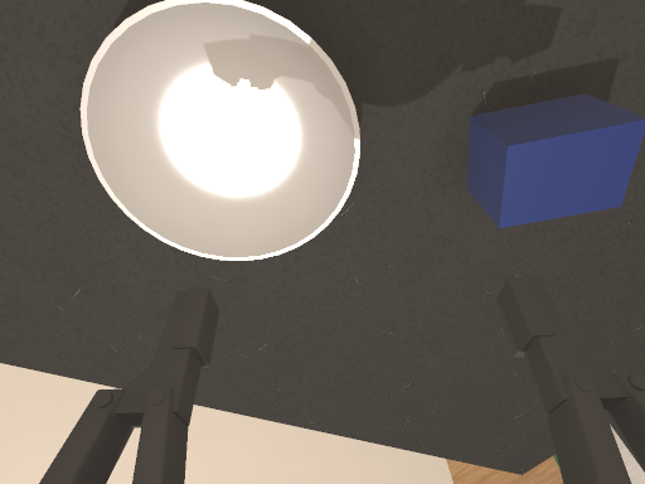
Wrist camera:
**Question:** Is the block at 552,159 to the gripper's left or to its right?
**Answer:** Right!

**Question:** Which way should the end effector shift to line up with the bowl at 221,127, left or right?
**Answer:** Left!

**Question:** Lateral shift needed to align the end effector with the point at 10,245? No need to be exact.
**Answer:** My estimate is 23 centimeters to the left.

**Question:** How far is it, along the gripper's heading, from the fingertips to the block at 552,159? No need to be exact.
**Answer:** Looks like 9 centimeters.

**Question:** Where does the point at 101,366 sit, left or right, with respect to the gripper?
**Answer:** From what I can see, left.

**Question:** Find: distance between gripper tips and the point at 381,28. No need to be exact.
**Answer:** Distance is 16 centimeters.

